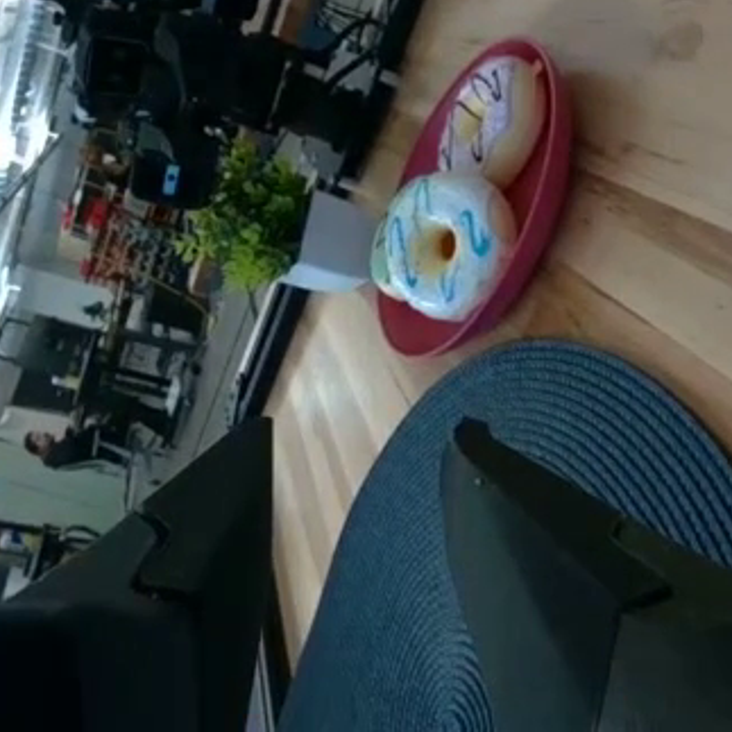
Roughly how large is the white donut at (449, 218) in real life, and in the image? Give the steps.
True size: about 7.7 cm
Opposite edges: (449, 175), (449, 318)
Apparent size = 318 - 175 = 143 px
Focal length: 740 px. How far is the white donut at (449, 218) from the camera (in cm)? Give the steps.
Distance from the camera = focal length * true size / apparent size = 740 * 7.7 / 143 = 39.8 cm
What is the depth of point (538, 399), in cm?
35.1
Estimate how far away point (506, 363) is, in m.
0.386
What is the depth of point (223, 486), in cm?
8.0
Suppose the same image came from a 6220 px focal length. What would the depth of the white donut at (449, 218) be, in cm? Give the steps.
Distance from the camera = focal length * true size / apparent size = 6220 * 7.7 / 143 = 334.9 cm
